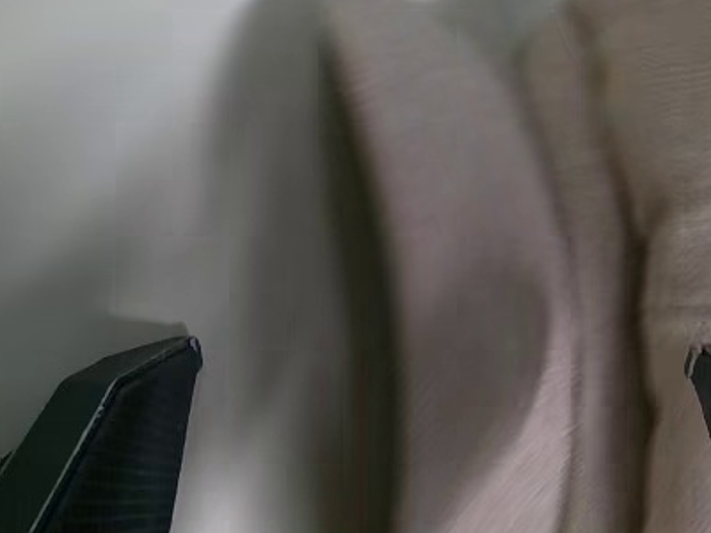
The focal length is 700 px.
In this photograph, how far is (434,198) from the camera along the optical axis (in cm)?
11.6

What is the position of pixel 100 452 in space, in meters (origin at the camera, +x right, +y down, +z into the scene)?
(-0.025, 0.018, 0.066)

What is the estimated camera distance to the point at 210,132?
121mm

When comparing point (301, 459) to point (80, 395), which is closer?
point (80, 395)

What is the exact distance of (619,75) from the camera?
0.15 m

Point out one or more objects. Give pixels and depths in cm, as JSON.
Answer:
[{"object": "brim", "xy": [461, 429], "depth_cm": 10.6}]

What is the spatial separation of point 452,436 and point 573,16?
0.11 meters

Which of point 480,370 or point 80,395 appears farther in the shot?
point 480,370

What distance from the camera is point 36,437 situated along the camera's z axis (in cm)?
6.6

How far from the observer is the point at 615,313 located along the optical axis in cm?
13.0

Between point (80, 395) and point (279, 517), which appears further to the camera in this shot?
point (279, 517)

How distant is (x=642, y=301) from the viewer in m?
0.13

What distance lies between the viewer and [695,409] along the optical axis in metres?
0.12

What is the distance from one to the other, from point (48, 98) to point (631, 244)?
10.4 cm

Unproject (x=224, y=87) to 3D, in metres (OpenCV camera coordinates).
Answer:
(-0.023, -0.031, 0.126)

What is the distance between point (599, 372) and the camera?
126 millimetres

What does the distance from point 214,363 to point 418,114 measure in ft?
0.18
